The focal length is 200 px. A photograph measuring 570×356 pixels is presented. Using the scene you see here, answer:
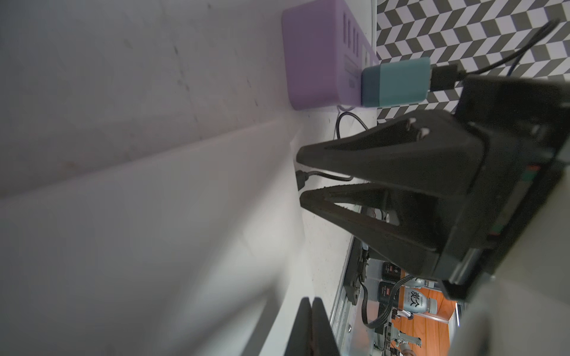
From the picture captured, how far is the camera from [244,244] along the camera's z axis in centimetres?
7.3

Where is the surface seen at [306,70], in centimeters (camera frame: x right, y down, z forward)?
(0.5, -5.9, 10.7)

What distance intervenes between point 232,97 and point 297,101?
51 millimetres

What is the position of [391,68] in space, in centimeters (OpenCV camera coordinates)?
(6.6, -7.9, 14.1)

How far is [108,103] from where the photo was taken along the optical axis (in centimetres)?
4.4

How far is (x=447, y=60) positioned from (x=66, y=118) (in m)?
0.540

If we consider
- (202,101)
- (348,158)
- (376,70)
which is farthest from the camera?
(376,70)

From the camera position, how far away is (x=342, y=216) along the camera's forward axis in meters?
0.112

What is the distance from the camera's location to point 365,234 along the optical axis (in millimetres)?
111

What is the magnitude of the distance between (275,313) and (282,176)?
0.199 ft

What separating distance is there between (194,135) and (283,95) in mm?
64

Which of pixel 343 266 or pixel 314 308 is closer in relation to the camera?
pixel 314 308

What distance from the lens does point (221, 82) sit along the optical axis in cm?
6.8

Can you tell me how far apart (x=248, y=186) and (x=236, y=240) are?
0.018 metres

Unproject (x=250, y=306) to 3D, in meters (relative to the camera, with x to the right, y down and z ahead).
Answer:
(-0.019, 0.045, 0.080)

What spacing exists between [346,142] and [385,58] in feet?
1.388

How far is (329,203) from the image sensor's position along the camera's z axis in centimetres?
11.7

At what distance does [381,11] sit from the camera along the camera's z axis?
1.251ft

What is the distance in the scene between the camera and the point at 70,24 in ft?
0.126

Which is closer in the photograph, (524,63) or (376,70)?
(376,70)

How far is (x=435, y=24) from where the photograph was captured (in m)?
0.366

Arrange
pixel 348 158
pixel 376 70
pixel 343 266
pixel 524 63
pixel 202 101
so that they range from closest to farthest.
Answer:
pixel 202 101, pixel 348 158, pixel 376 70, pixel 343 266, pixel 524 63

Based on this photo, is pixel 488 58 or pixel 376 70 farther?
pixel 488 58
